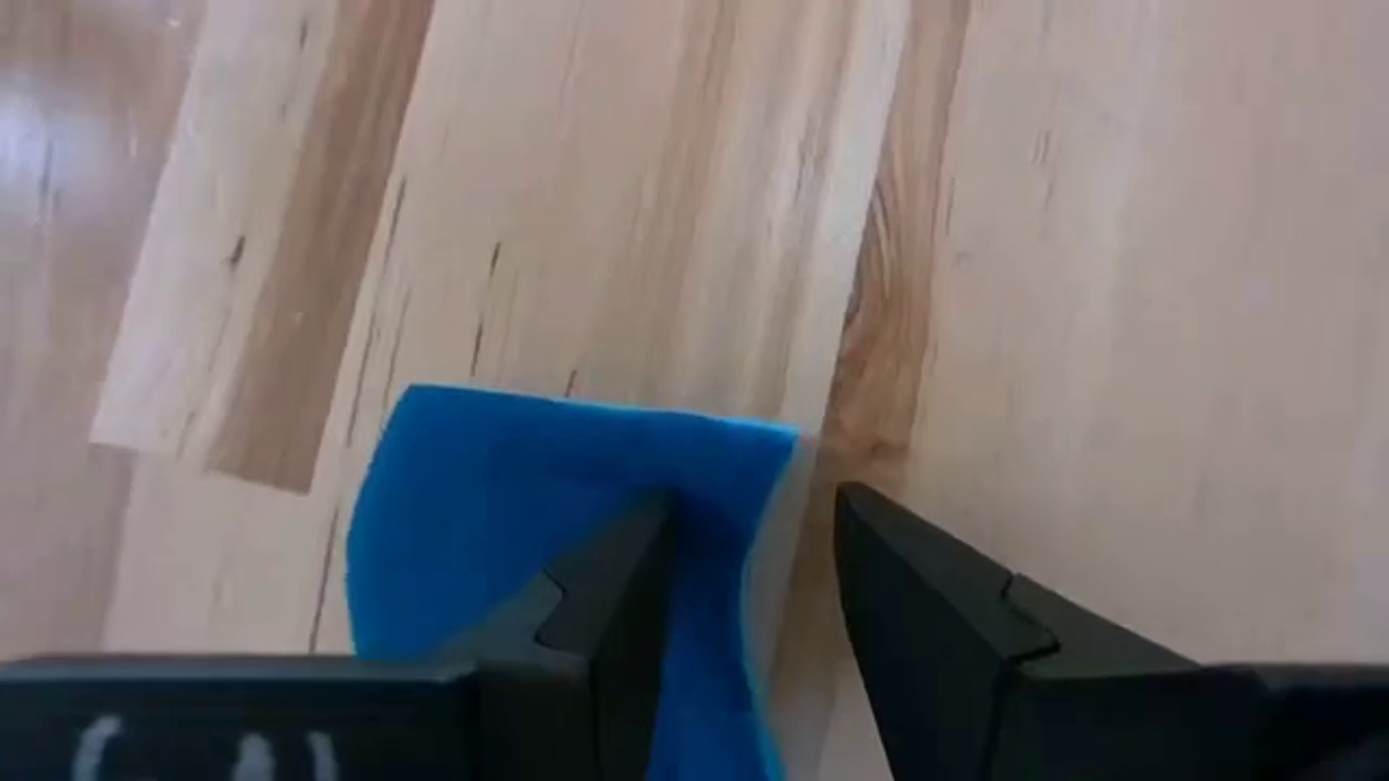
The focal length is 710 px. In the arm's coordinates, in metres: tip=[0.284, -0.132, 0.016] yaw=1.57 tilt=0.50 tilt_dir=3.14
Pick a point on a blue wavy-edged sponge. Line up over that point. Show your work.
Blue wavy-edged sponge: pixel (521, 500)
Spot straight below the gripper: (761, 517)
Offset right in the image ≈ -0.040 m
Offset up in the image ≈ 0.003 m
Image right, in the arm's axes = (cos(yaw), sin(yaw)) = (cos(1.57), sin(1.57)) = (0.001, 1.000)
Image up, in the arm's axes = (-sin(yaw), cos(yaw)) = (-1.000, 0.001)
Move = offset right × image right + offset up × image up = -0.040 × (0.001, 1.000) + 0.003 × (-1.000, 0.001) = (-0.003, -0.040) m
Target = tip + move = (0.284, -0.132) + (-0.003, -0.040) = (0.281, -0.172) m
Distance to move = √((-0.003)² + (-0.040)²) = 0.040 m
Lined up before moving (within 0.02 m)? 0.040 ≥ 0.02, so no
